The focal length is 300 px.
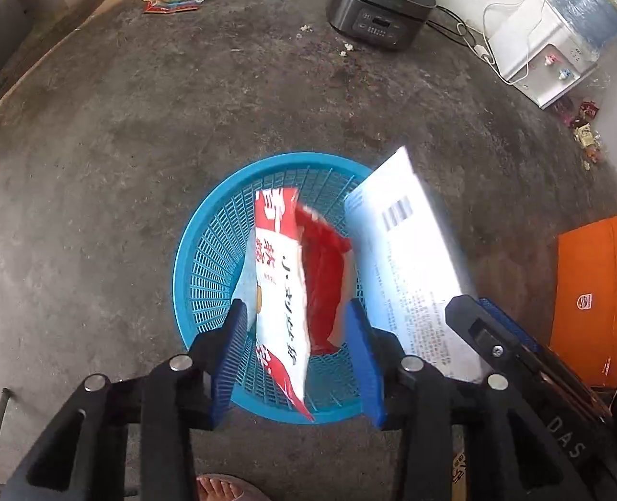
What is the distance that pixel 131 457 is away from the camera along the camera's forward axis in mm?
333

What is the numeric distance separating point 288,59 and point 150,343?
0.611m

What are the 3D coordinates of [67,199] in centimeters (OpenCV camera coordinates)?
(-42.5, -8.7, 38.9)

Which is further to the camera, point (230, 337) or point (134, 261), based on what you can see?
point (134, 261)

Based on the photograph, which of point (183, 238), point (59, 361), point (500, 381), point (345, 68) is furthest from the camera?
point (345, 68)

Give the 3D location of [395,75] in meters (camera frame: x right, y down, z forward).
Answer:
(0.218, -0.421, 0.604)

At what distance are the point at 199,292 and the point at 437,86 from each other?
0.747 m

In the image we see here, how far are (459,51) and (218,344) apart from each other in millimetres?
1065

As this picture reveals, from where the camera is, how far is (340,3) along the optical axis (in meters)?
0.500

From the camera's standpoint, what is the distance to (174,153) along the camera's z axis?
45.2 cm

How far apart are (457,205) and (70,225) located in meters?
0.751

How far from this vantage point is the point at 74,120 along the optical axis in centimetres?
41.2

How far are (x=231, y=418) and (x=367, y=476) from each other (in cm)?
29.1

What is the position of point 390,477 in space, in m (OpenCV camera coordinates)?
(0.169, 0.451, 0.443)

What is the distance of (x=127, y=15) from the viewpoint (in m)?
0.480

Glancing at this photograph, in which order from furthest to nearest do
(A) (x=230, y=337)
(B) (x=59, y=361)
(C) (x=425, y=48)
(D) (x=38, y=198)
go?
(C) (x=425, y=48) > (D) (x=38, y=198) > (B) (x=59, y=361) > (A) (x=230, y=337)

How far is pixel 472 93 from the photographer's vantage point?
673 millimetres

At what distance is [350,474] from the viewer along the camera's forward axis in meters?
0.427

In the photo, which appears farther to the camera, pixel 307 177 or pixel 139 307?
pixel 139 307

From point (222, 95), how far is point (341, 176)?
1.186ft

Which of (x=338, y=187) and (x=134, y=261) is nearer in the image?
(x=338, y=187)

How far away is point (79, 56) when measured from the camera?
0.432 meters

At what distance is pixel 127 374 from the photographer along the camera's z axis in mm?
370
